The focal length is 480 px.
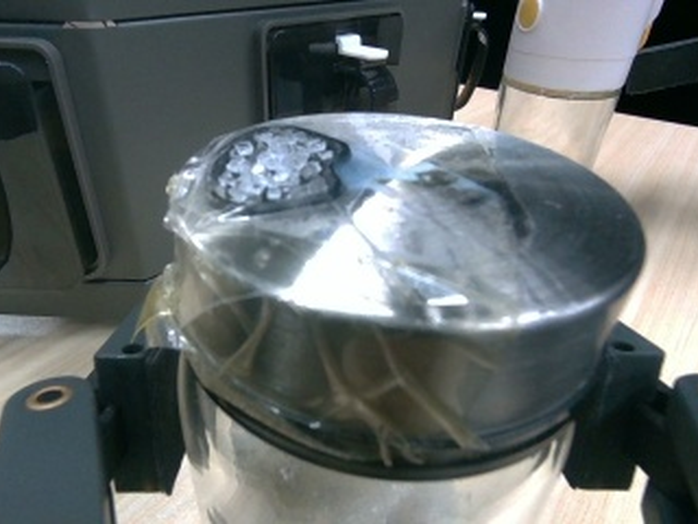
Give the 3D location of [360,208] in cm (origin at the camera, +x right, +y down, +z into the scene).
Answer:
(0.2, -0.8, 7.1)

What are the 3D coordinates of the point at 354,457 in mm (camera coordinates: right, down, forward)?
(1, 25, 61)

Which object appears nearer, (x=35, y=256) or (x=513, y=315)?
(x=513, y=315)

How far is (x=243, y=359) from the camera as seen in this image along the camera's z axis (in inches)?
2.38

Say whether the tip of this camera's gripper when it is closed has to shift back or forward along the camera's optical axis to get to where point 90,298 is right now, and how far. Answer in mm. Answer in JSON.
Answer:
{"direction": "forward", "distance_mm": 60}

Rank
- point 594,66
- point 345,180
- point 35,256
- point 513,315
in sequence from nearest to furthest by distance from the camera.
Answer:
point 513,315, point 345,180, point 35,256, point 594,66

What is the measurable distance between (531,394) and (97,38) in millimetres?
126

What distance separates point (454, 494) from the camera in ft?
0.217

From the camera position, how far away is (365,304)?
54 mm

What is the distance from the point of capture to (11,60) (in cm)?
11.4

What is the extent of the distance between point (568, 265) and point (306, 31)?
135 millimetres

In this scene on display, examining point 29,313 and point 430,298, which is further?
point 29,313

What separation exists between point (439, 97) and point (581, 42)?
7.2 cm

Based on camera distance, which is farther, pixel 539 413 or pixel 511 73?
pixel 511 73

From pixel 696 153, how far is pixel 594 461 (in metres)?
0.406

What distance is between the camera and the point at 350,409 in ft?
0.192

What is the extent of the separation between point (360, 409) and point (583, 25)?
0.210 m

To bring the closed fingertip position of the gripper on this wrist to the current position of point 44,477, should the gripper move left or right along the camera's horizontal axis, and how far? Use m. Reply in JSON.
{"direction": "left", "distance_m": 0.037}

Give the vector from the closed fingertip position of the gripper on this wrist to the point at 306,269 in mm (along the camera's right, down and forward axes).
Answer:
(-6, -7, -56)

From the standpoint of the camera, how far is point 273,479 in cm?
6.7

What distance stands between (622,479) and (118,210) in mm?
143

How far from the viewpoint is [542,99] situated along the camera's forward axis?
0.227 m

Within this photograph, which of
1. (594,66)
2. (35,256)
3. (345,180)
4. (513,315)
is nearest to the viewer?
(513,315)

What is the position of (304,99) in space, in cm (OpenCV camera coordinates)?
(-1.7, -6.0, 17.4)

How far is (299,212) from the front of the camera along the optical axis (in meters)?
0.068

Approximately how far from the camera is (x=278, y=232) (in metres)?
0.064

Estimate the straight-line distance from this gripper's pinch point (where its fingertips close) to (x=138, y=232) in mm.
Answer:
81
